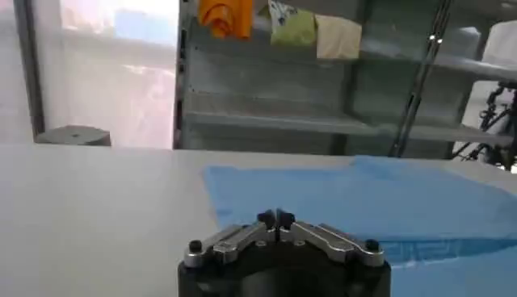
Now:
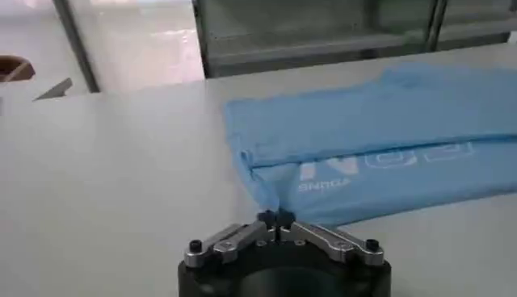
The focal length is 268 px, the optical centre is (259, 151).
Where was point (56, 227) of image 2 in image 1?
out of view
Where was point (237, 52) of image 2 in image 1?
[217, 115]
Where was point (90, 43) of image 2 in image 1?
[50, 73]
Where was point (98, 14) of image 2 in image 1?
[67, 46]
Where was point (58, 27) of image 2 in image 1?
[14, 48]
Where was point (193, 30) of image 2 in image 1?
[171, 81]
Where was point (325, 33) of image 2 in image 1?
[305, 110]
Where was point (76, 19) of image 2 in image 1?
[39, 45]
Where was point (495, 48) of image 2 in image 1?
[483, 165]
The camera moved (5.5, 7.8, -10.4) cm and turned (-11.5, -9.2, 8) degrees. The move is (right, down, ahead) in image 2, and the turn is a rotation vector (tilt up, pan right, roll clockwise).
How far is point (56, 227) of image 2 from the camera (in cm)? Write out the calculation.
Match in image 1: out of view, so can't triangulate
Depth by eye: about 23.8 cm
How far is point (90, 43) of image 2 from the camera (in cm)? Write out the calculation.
Match in image 1: (50, 73)
Lens distortion: small
Without the rotation = (50, 73) rotated by (11.5, 9.2, -8) degrees = (89, 50)
Parallax in y = 50 - 43 = 7 px, too small to triangulate
Depth by eye: about 148.9 cm
